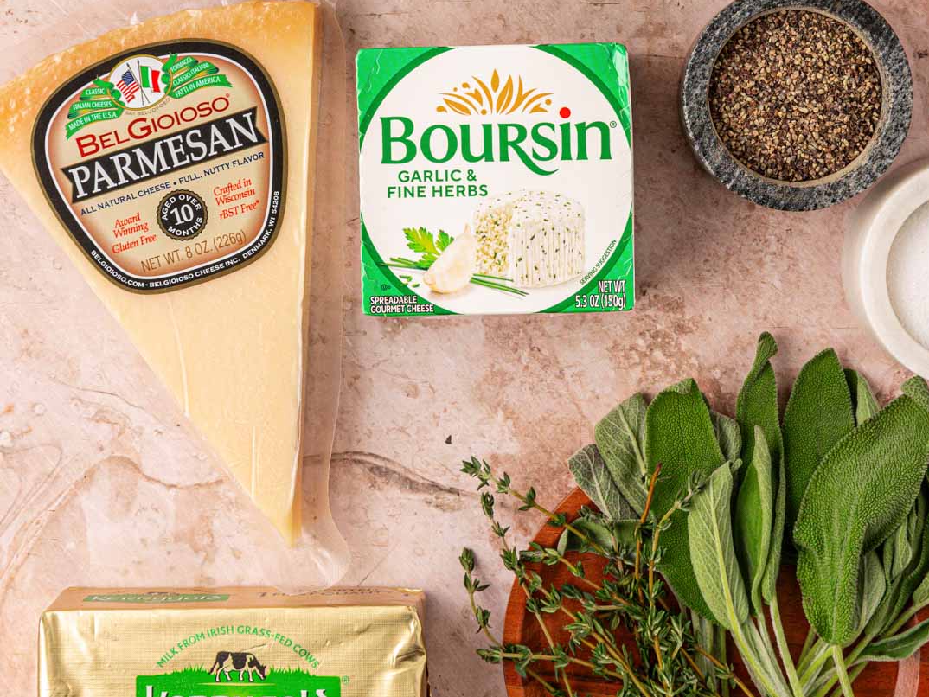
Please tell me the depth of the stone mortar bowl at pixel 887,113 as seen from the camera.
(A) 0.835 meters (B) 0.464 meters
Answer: B
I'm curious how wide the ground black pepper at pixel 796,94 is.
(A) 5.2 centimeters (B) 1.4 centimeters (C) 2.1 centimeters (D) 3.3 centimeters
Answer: A
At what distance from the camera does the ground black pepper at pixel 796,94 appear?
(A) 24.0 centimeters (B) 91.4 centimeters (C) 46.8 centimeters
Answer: C
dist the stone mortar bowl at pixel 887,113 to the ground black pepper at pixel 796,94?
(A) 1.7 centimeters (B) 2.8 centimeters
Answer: B
